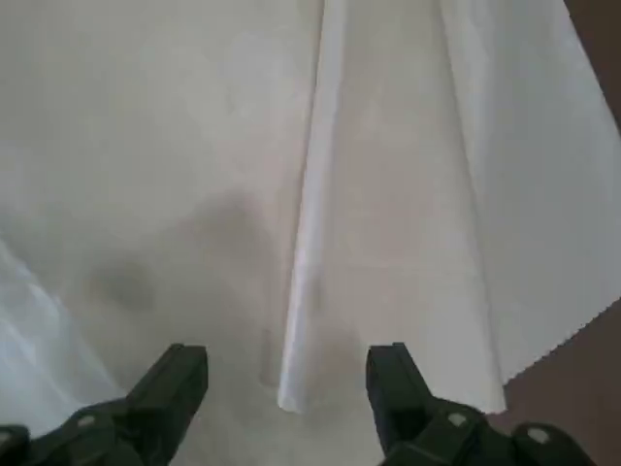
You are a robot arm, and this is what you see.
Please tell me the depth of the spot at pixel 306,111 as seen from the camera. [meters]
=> Approx. 0.205 m.
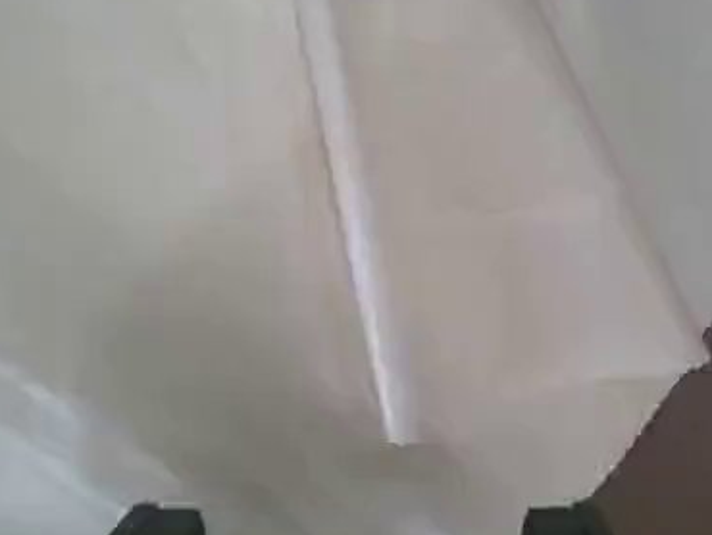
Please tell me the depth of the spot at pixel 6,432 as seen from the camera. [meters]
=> Approx. 0.285 m.
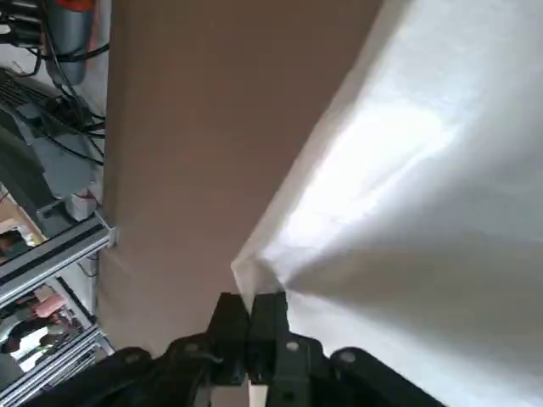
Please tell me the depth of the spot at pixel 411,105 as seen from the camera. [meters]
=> Approx. 0.113 m.
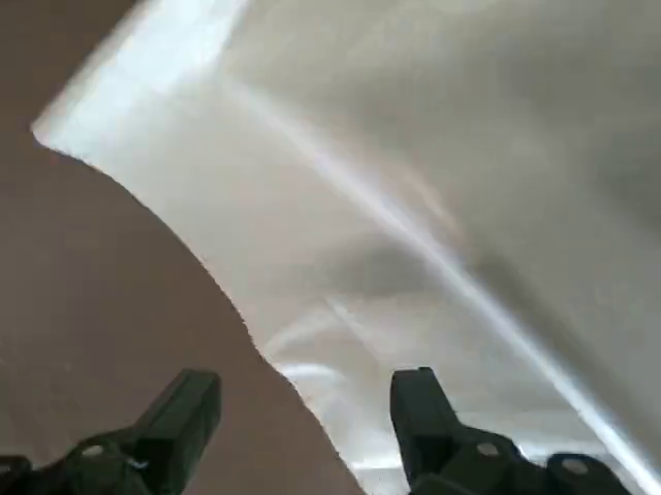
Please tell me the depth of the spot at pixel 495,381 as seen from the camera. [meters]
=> Approx. 0.229 m.
